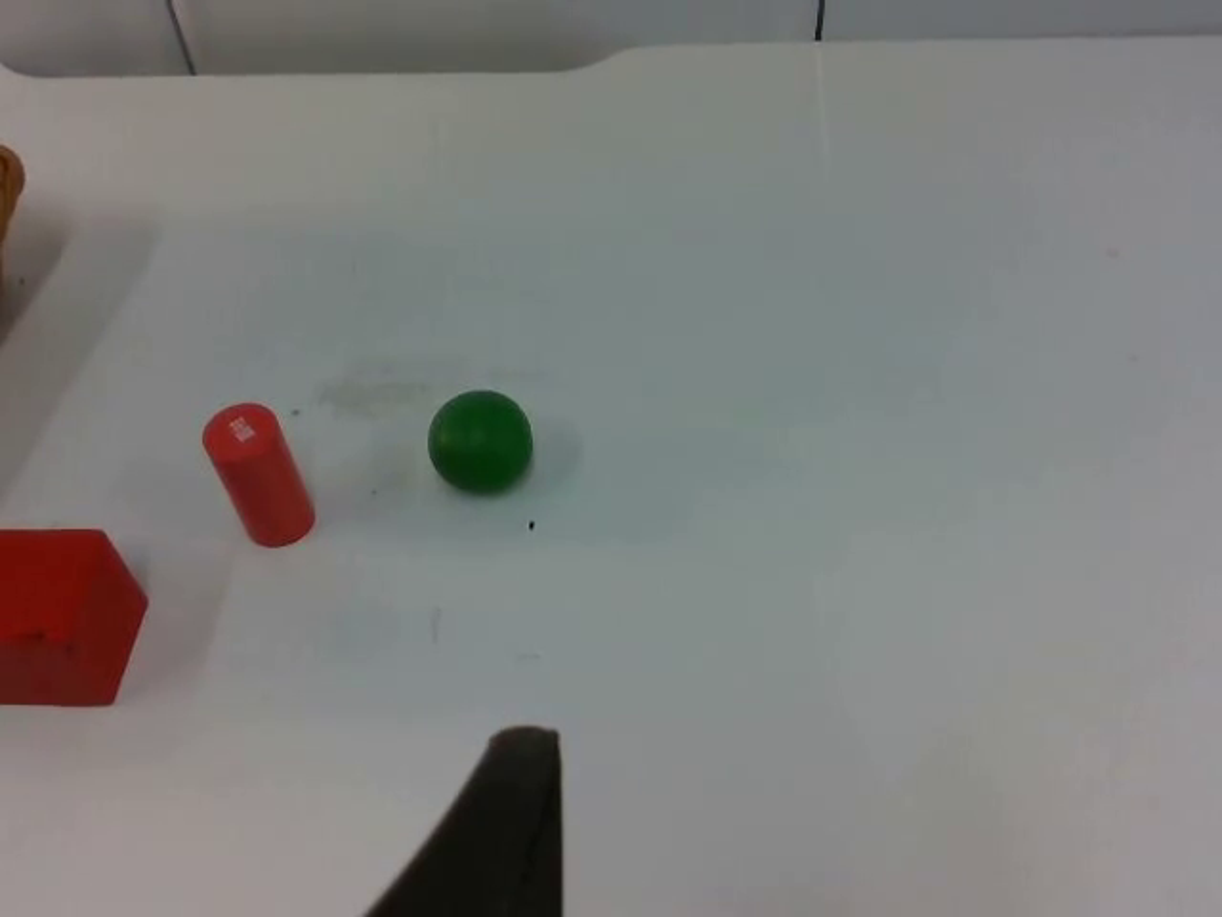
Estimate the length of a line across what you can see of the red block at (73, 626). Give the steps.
Physical span ≈ 6.6 cm
Edge pixels: (73, 530), (73, 705)
Span in pixels = 705 - 530 = 175 px
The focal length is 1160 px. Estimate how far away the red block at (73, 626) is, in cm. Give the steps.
Depth = focal length * physical span / span in pixels = 1160 * 6.6 / 175 = 43.7 cm
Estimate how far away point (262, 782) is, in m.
0.418
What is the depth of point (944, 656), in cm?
44.0
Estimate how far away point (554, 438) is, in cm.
51.8
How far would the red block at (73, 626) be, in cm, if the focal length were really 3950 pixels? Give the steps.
Depth = focal length * physical span / span in pixels = 3950 * 6.6 / 175 = 149.0 cm
